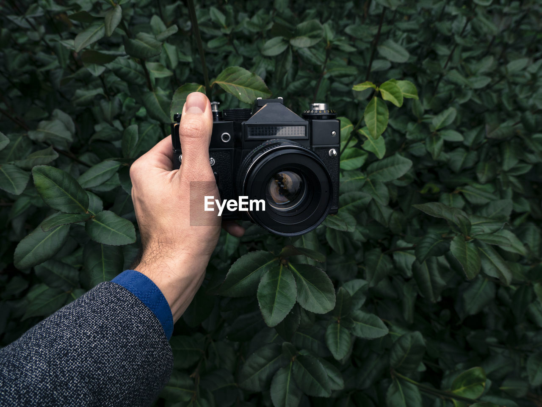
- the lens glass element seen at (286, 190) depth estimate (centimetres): 30
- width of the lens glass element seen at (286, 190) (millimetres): 34
